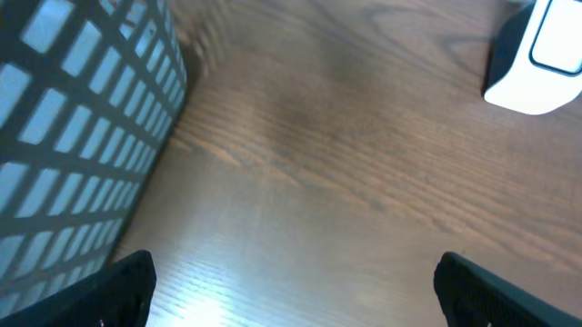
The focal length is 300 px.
Is the spot at pixel (101, 138) set back farther from the camera than the spot at pixel (466, 127)? -> no
Is the spot at pixel (462, 94) set back farther from the camera than the spot at pixel (238, 218)? -> yes
Is the spot at pixel (21, 177) set back farther from the camera than the spot at pixel (560, 89)? -> no
What distance separates the spot at pixel (340, 127) from the camera? A rough figure will do. Use a full sentence. -> From where the picture was taken, the spot at pixel (340, 127) is about 37 centimeters away.
